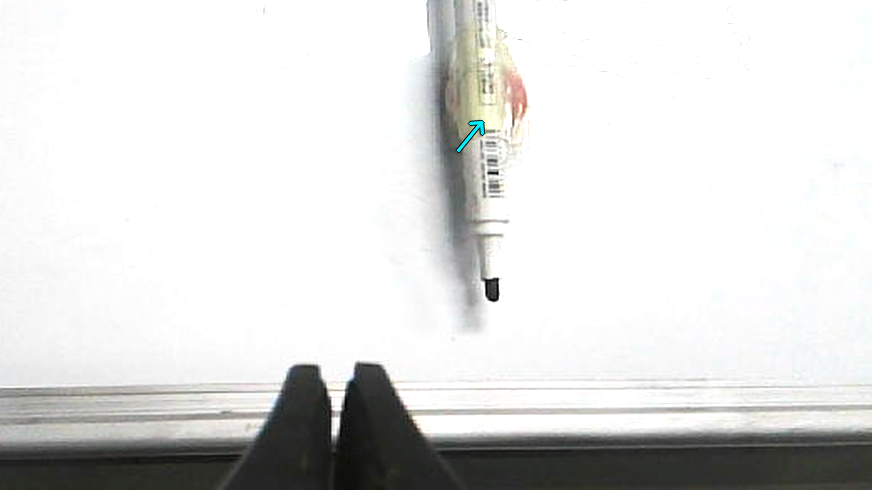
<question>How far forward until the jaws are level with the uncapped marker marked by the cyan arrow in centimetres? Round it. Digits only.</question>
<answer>18</answer>
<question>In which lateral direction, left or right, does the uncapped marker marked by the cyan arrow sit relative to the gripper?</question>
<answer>right</answer>
